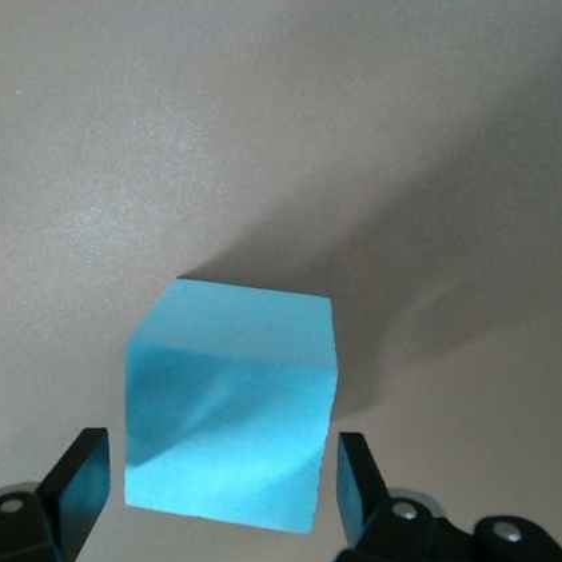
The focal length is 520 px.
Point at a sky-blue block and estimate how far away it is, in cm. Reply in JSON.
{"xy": [231, 366], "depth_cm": 14.6}
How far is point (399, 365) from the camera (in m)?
0.204
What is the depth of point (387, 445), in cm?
21.6
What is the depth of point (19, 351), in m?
0.221
